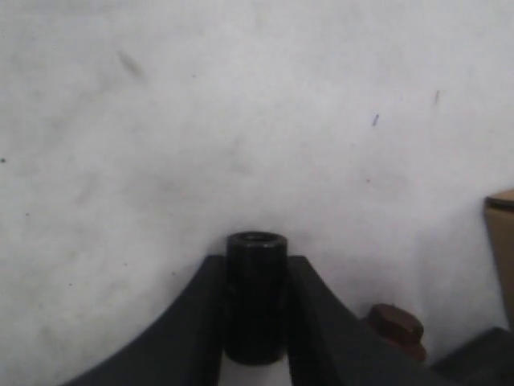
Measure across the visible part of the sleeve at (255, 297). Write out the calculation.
Actual size ≈ 3.5 cm
Edges: (253, 365), (257, 232)
Apparent size = √((257 − 253)² + (365 − 232)²) = 133 px
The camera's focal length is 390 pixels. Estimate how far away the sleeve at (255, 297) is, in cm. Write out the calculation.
Depth = focal length × actual size ÷ apparent size = 390 × 3.5 ÷ 133 = 10.3 cm
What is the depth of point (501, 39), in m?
0.129
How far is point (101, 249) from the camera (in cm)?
11.9
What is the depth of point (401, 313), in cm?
11.9
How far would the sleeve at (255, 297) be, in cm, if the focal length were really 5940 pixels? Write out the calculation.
Depth = focal length × actual size ÷ apparent size = 5940 × 3.5 ÷ 133 = 156.3 cm
